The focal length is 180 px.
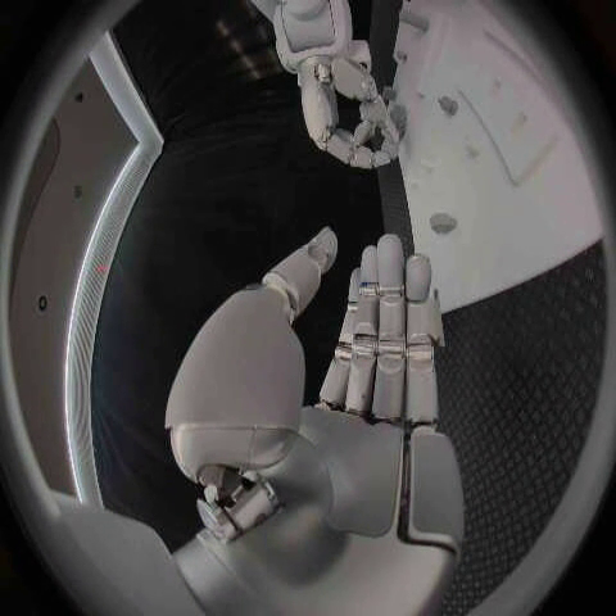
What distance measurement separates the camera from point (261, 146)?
0.84 metres

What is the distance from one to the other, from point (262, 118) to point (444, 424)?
4.940 ft

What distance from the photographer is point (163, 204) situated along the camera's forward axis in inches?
30.76

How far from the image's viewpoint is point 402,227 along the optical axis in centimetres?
28.3

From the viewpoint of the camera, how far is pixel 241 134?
899mm

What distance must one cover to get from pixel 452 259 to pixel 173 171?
5.134ft

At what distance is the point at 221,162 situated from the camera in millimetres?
844

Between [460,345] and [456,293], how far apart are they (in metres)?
0.05

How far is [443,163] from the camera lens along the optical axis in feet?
0.46

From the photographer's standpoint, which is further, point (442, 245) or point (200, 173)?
point (200, 173)

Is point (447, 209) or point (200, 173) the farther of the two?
point (200, 173)

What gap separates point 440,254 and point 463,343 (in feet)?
0.28

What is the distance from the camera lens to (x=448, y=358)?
0.16 meters

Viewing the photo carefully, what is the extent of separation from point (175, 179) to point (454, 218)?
1.45 metres

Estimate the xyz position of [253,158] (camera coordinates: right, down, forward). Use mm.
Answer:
(-327, -678, 811)

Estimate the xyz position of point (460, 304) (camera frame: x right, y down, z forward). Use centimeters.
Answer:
(15.1, -0.4, 13.9)

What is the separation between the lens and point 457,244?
0.458 feet

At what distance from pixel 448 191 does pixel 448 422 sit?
0.21 meters

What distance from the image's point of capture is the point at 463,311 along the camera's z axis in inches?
5.52

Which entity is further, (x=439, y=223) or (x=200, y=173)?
(x=200, y=173)

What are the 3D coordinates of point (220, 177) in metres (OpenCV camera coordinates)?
(-0.520, -0.598, 0.805)
